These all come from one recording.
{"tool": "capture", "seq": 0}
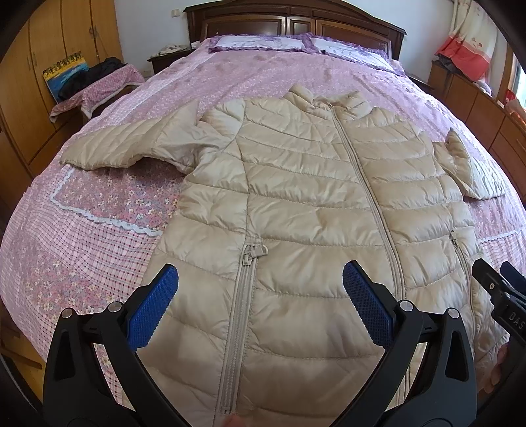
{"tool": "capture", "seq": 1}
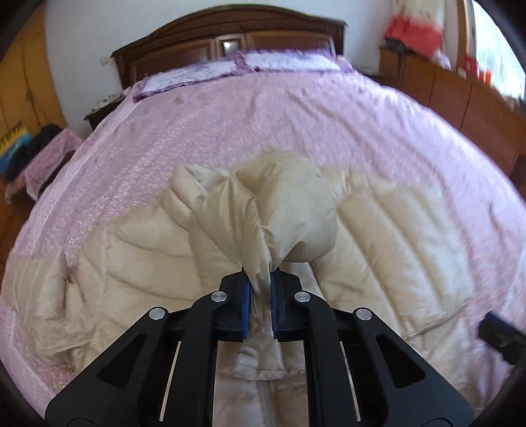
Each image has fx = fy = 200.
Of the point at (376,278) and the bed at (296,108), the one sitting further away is the bed at (296,108).
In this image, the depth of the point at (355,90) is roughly 28.6 in.
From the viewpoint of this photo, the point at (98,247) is 7.7 in away.
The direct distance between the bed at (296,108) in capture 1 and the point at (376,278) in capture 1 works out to 19.9 in.
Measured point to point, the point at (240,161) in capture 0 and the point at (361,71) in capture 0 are 40.8 in apart.
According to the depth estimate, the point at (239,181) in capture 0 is 8.6 in from the camera.
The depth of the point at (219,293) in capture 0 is 5.7 in.
